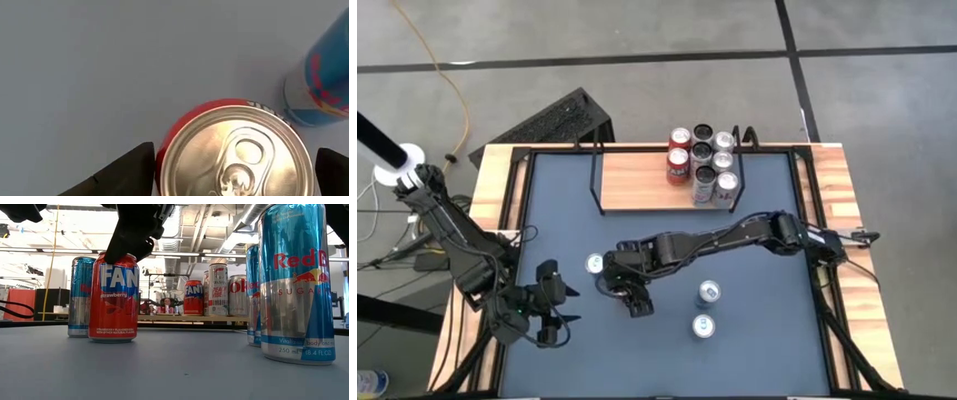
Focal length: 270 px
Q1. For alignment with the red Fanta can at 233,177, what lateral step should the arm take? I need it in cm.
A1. Left 0.3 centimeters

